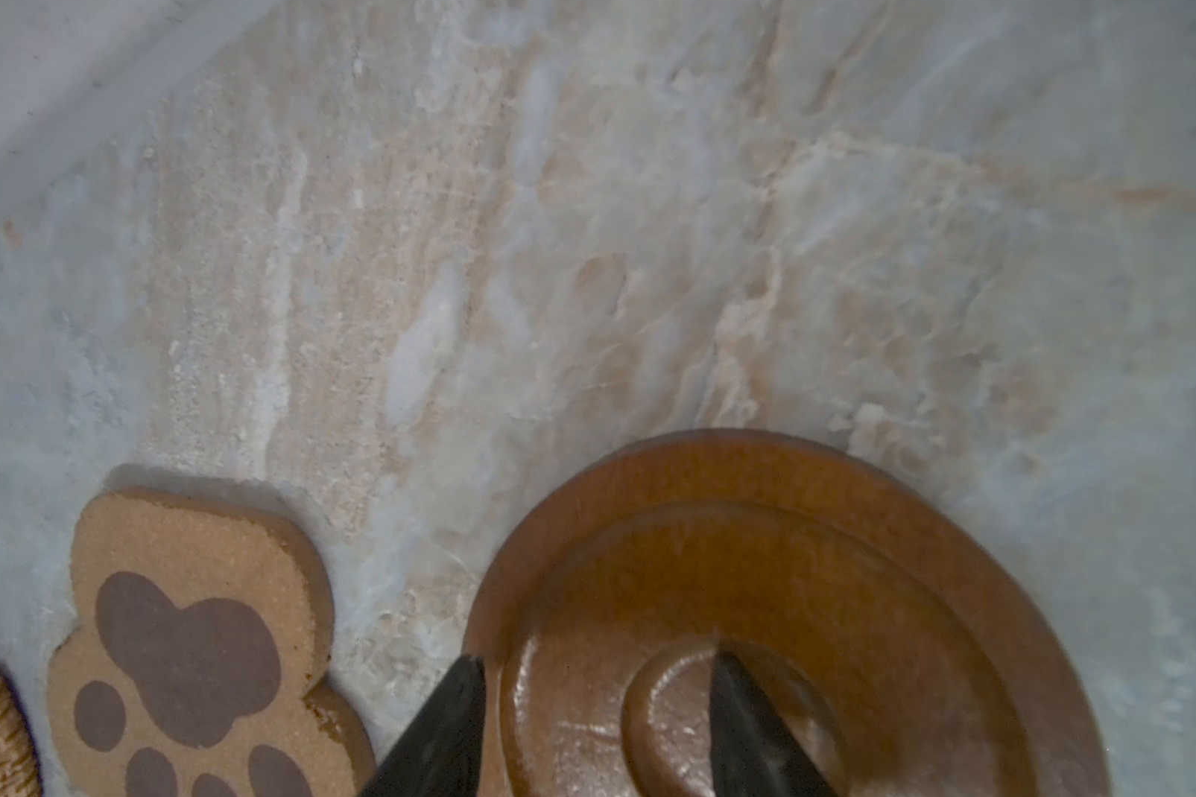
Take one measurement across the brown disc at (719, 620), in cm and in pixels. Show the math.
Actual size: about 10.0 cm
Endpoints: (469, 620), (1044, 620)
Apparent size = 1044 - 469 = 575 px
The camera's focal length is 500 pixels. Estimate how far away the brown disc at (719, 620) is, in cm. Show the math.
Distance = focal length * actual size / apparent size = 500 * 10.0 / 575 = 8.7 cm
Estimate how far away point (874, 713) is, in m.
0.084
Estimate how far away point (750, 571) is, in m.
0.087
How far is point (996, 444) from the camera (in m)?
0.083
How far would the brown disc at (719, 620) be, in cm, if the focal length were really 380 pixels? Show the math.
Distance = focal length * actual size / apparent size = 380 * 10.0 / 575 = 6.6 cm
